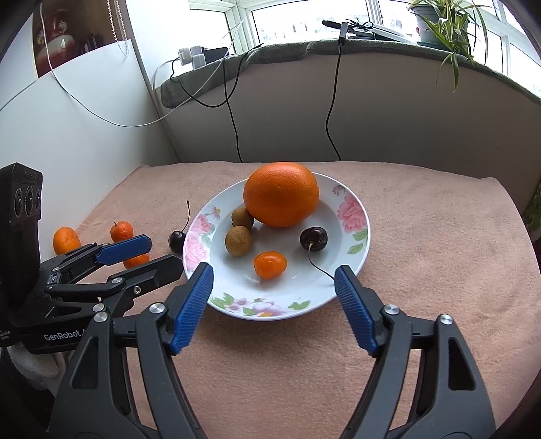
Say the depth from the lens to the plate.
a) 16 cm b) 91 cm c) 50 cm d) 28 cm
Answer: a
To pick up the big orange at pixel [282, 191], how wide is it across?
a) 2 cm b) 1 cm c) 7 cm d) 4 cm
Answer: c
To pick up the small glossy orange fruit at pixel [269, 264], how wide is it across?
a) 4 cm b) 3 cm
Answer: b
